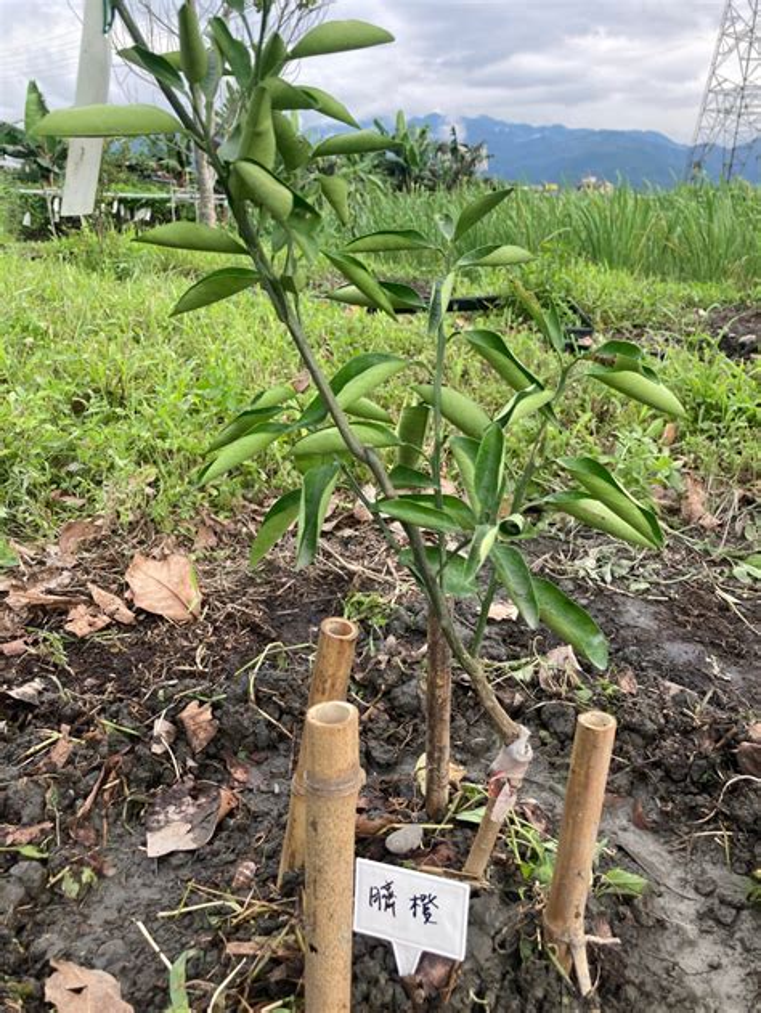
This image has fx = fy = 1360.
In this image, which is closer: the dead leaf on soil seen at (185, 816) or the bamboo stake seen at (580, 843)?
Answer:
bamboo stake
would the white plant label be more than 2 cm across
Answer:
Yes.
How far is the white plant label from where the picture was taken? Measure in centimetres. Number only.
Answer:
79.4
